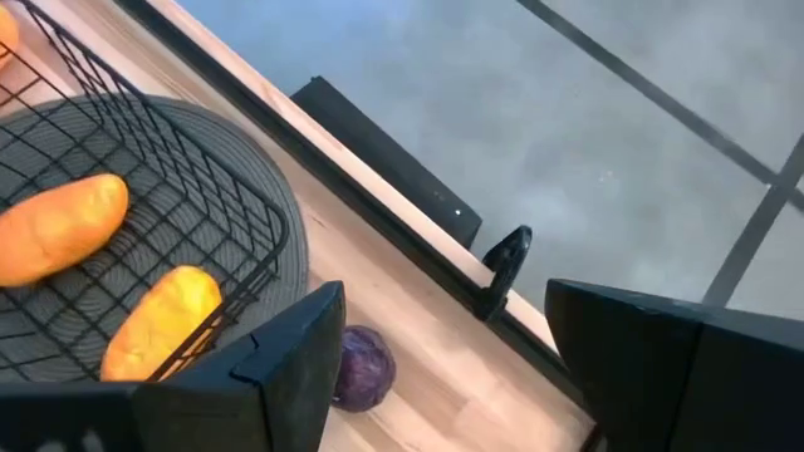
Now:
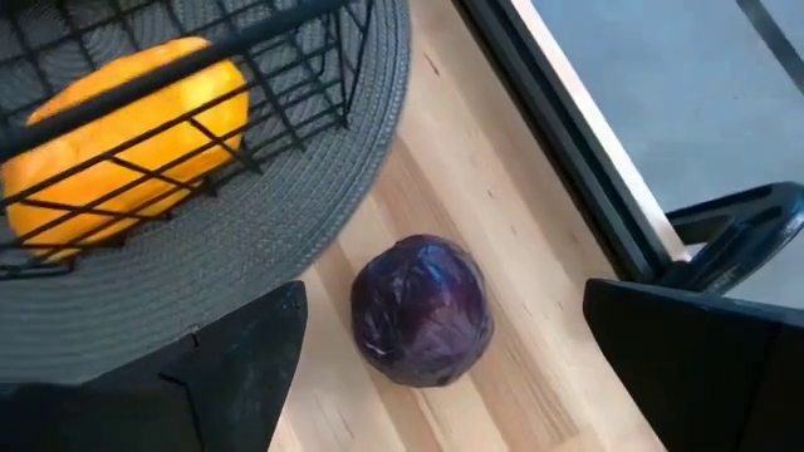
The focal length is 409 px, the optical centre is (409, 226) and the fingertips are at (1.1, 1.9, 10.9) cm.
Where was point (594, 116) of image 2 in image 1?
[416, 219]
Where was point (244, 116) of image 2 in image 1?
[222, 300]
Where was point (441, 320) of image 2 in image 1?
[359, 370]
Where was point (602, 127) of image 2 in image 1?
[422, 222]
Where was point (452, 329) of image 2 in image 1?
[367, 372]
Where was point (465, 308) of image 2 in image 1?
[370, 359]
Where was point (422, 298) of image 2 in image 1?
[347, 363]
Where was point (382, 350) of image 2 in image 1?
[338, 397]
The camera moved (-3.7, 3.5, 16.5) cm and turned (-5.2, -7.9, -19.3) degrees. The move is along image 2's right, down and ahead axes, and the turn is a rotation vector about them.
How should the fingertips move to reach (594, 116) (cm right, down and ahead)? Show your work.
Same point in image 1: (416, 219)
Lens distortion: small
With the camera's turn undone = (416, 219) rotated by (5.2, 7.9, 19.3) degrees = (480, 194)
Disparity in x = 480 - 594 = -114 px
Pixels from centre = 480 - 409 = 71 px
Depth = (focal length * move right - pixels from centre * move ahead) / disparity = (409 * (-3.7) - 71 * 16.5) / (-114) = (-1513.3 - 1171.5) / (-114) = -2684.8 / (-114) = 23.6 cm
Right of the camera = (x - centre x) * depth / focal length = (594 - 409) * 23.6 / 409 = 10.7 cm
Down from the camera = (y - centre y) * depth / focal length = (116 - 226) * 23.6 / 409 = -6.3 cm
Offset = (right, down, depth) - fingertips = (10.7, -6.3, 23.6) - (1.1, 1.9, 10.9) = (9.6, -8.2, 12.7) cm
Between the fingers? no
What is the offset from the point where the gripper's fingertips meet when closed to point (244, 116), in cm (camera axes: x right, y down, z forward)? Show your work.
Same point in image 1: (222, 300)
Lens distortion: small
With the camera's turn undone = (222, 300) rotated by (5.2, 7.9, 19.3) degrees = (280, 207)
Disparity in y = 207 - 116 = 91 px
Pixels from centre = 207 - 226 = -19 px
Depth = (focal length * move down - pixels from centre * move ahead) / disparity = (409 * 3.5 - (-19) * 16.5) / 91 = (1431.5 - (-313.5)) / 91 = 1745 / 91 = 19.2 cm
Right of the camera = (x - centre x) * depth / focal length = (244 - 409) * 19.2 / 409 = -7.7 cm
Down from the camera = (y - centre y) * depth / focal length = (116 - 226) * 19.2 / 409 = -5.2 cm
Offset = (right, down, depth) - fingertips = (-7.7, -5.2, 19.2) - (1.1, 1.9, 10.9) = (-8.8, -7.1, 8.3) cm
Between the fingers? no
